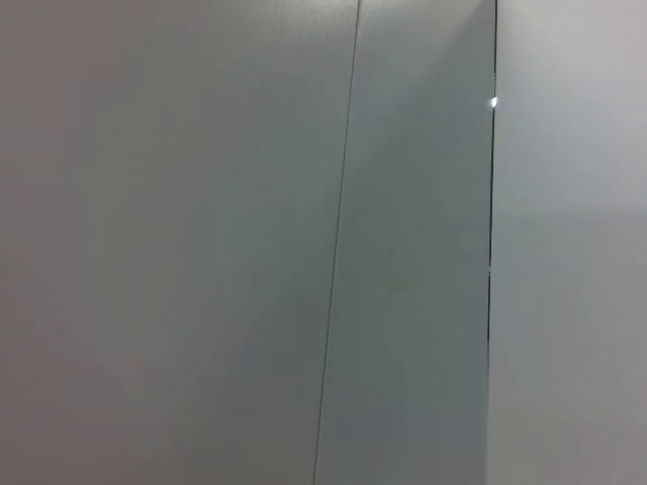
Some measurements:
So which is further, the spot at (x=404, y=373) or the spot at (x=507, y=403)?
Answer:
the spot at (x=507, y=403)
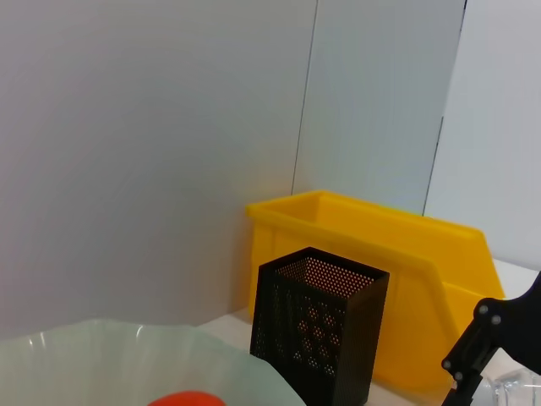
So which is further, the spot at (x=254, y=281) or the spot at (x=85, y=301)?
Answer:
the spot at (x=254, y=281)
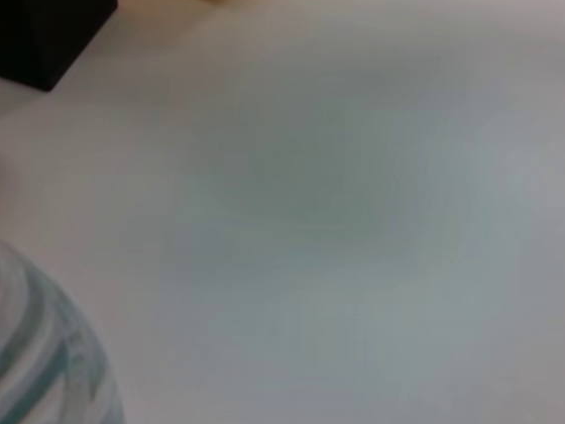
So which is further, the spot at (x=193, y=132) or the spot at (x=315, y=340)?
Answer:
the spot at (x=193, y=132)
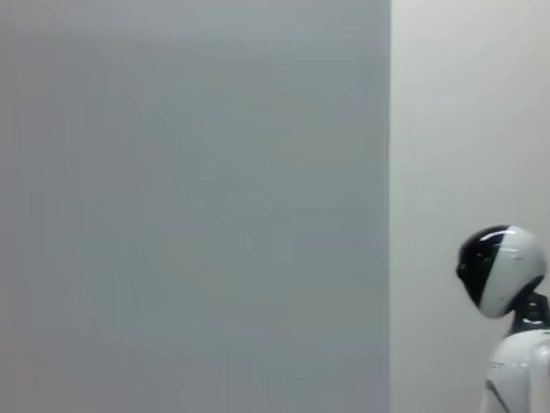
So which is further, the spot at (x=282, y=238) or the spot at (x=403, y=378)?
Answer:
the spot at (x=403, y=378)
